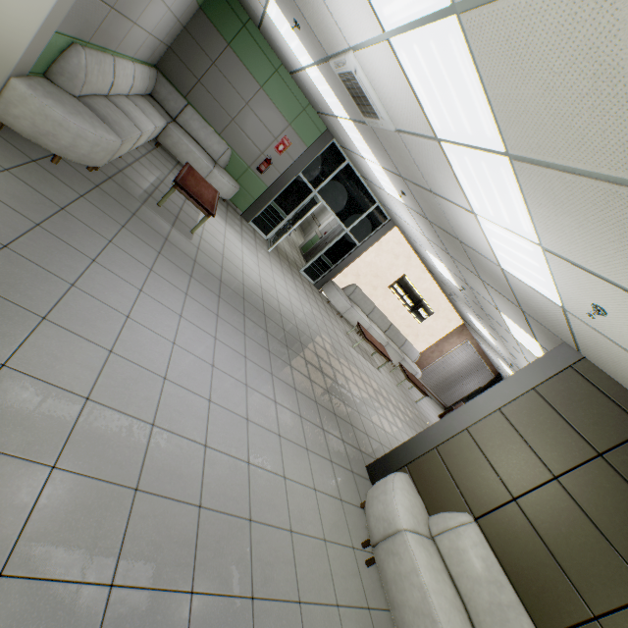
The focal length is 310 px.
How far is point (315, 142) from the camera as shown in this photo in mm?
8336

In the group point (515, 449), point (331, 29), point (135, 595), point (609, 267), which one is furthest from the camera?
point (515, 449)

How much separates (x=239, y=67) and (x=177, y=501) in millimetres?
8597

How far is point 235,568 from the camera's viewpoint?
7.32ft

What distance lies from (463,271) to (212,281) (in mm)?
4794

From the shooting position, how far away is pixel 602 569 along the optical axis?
9.41ft

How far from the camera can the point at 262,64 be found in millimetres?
7234

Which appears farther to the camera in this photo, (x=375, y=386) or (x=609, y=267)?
(x=375, y=386)

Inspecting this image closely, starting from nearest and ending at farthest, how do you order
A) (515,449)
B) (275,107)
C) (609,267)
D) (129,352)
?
(609,267)
(129,352)
(515,449)
(275,107)

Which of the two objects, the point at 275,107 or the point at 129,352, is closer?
the point at 129,352

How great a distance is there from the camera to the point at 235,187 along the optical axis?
320 inches

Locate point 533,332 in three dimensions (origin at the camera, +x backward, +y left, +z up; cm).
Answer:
(-511, -357, -30)

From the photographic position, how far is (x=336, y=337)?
341 inches

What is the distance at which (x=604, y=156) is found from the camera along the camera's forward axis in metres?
1.60

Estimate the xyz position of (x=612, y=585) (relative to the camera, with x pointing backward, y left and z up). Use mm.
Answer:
(-2783, -2648, -2405)

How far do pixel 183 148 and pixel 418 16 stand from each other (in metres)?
6.42

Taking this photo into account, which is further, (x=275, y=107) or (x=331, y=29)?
(x=275, y=107)

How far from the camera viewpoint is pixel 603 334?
2.99 metres

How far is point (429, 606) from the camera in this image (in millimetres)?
2820

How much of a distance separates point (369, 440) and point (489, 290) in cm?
345

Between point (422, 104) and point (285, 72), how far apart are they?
6133 millimetres

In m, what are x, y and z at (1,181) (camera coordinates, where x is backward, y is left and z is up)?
(-2.84, 2.83, 1.20)

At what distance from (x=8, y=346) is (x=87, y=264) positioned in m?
1.25
